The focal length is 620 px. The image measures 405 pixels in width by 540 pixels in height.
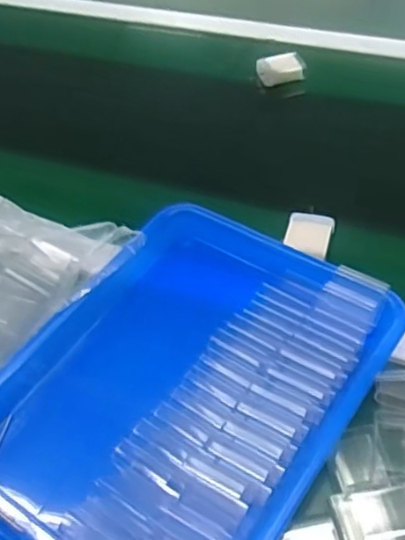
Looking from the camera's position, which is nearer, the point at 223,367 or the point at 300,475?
the point at 300,475

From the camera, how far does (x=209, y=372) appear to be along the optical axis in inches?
18.00

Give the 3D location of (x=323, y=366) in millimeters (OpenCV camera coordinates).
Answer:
(93, 74, 471)

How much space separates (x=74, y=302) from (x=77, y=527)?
0.599 ft

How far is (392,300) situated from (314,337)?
6.8 centimetres

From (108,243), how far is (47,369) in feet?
0.396

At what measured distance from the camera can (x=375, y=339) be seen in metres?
0.475

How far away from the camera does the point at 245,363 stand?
1.529 feet

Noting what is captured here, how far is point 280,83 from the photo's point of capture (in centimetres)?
75.6

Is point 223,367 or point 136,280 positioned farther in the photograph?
point 136,280

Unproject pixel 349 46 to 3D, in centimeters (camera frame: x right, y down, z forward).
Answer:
(19.1, -29.0, 81.6)

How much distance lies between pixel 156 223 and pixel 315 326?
17.6cm

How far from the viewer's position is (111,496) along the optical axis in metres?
0.420

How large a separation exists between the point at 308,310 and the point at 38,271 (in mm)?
234

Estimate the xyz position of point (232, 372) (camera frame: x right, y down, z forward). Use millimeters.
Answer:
(23, 77, 462)

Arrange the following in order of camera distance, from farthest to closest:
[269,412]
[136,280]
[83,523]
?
[136,280] > [269,412] > [83,523]

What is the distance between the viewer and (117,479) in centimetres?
42.7

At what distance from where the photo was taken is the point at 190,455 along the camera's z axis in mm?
434

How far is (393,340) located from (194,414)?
164mm

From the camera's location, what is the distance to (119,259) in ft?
1.772

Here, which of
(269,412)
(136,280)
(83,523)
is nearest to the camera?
(83,523)

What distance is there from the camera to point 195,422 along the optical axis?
0.442 m

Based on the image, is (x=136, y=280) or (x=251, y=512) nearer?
(x=251, y=512)
